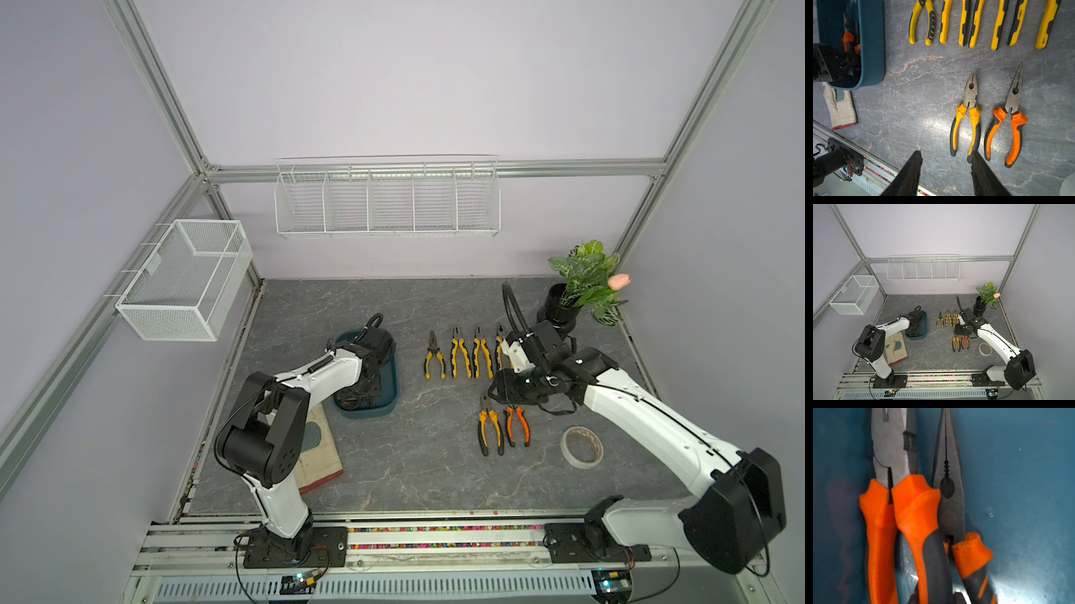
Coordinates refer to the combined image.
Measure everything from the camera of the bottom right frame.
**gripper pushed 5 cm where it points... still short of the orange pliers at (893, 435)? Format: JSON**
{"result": false}

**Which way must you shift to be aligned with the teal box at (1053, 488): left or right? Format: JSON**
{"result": "right"}

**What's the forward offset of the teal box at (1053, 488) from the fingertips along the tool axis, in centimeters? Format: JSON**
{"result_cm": 2.5}

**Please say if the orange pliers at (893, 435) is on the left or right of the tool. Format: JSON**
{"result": "left"}

